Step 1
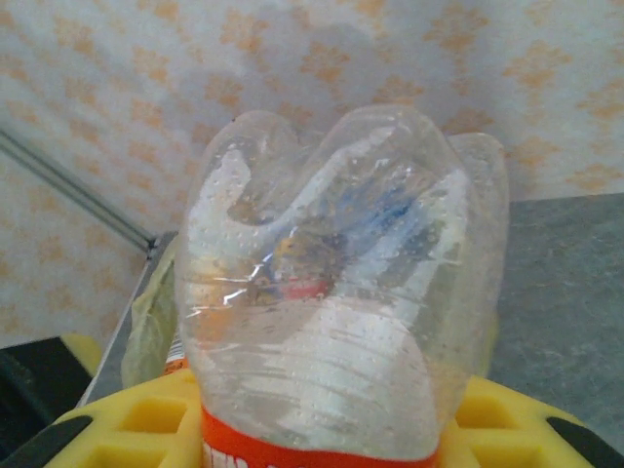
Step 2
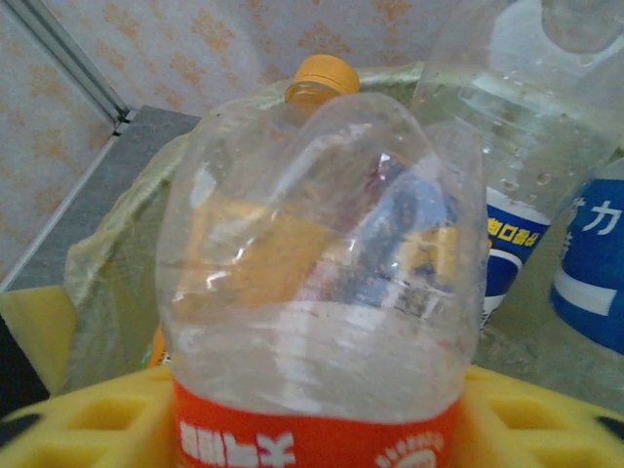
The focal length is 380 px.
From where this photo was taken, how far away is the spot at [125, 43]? Approximately 52.2cm
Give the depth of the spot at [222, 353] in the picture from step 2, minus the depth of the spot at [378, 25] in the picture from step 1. -32.2cm
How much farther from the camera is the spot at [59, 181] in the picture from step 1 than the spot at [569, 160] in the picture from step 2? 59.5cm
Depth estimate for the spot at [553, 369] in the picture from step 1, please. Approximately 42.4cm
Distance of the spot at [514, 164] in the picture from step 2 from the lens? Approximately 11.6cm
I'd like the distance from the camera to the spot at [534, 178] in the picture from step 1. Approximately 51.3cm
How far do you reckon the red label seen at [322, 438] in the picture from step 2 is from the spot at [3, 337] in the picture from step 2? Approximately 10.6cm
